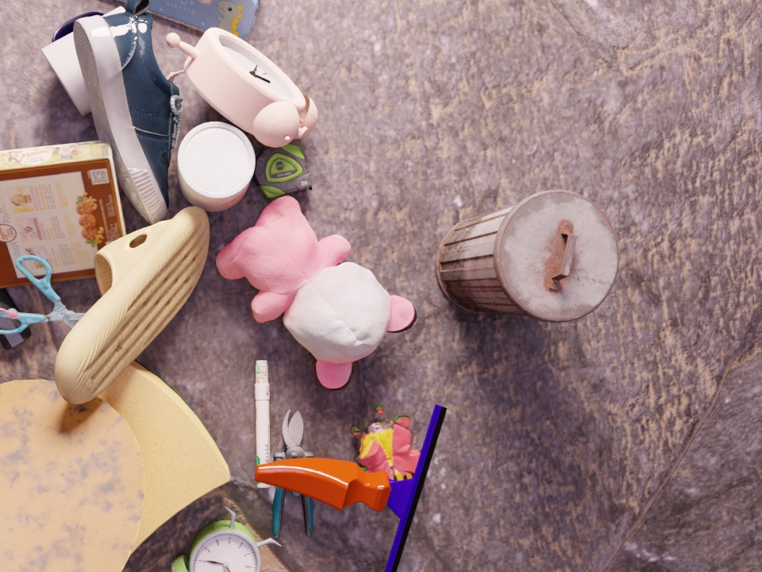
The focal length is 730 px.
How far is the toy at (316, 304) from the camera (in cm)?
82.5
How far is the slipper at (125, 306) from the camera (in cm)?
74.8
